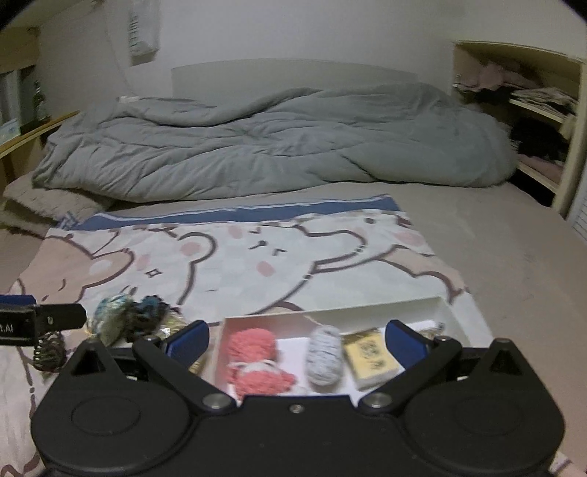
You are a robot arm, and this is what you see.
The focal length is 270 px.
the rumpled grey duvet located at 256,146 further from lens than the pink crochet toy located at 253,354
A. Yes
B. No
A.
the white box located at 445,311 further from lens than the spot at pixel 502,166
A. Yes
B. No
B.
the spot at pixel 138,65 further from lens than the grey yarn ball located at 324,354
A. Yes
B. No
A.
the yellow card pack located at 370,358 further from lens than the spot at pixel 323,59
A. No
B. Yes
A.
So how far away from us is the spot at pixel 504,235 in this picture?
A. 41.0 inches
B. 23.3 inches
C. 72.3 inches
B.
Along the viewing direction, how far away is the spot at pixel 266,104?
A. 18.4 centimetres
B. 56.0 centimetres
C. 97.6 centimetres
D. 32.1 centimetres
C.
